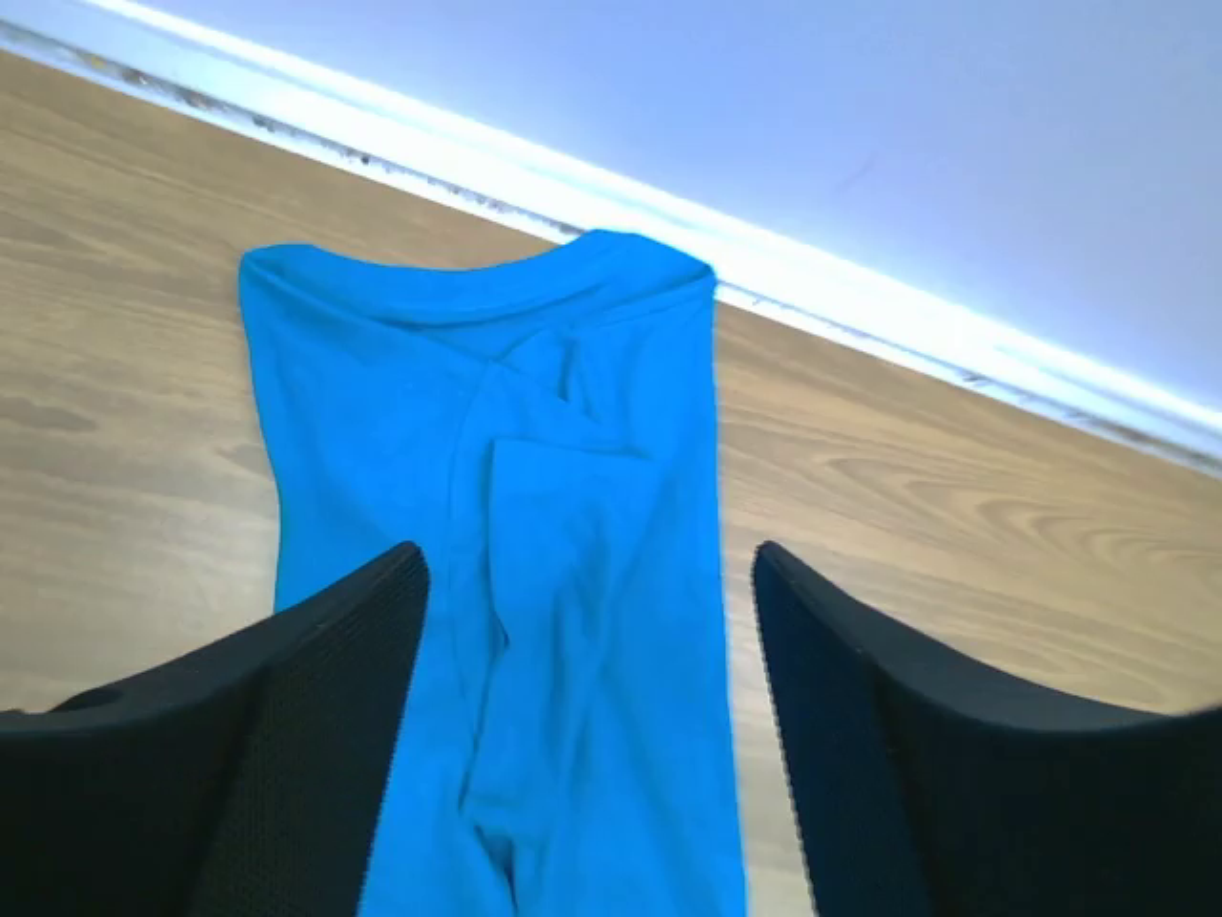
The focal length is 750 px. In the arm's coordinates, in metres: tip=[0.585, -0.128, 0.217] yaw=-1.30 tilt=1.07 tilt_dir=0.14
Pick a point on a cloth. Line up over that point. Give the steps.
Cloth: at (510, 419)
Where the gripper would land: (502, 573)
Error right in the picture ≈ 0.002 m
Error up in the picture ≈ 0.072 m
Picture right, in the arm's axes = (cos(yaw), sin(yaw)) = (cos(-1.30), sin(-1.30)) = (0.267, -0.964)
Picture up, in the arm's axes = (-sin(yaw), cos(yaw)) = (0.964, 0.267)
Move = error right * picture right + error up * picture up = 0.002 * (0.267, -0.964) + 0.072 * (0.964, 0.267) = (0.070, 0.017) m
Target = tip + move = (0.585, -0.128) + (0.070, 0.017) = (0.655, -0.111) m
Length of the move = sqrt(0.070^2 + 0.017^2) = 0.072 m
Lined up to begin with (within 0.02 m)? 0.072 >= 0.02, so no
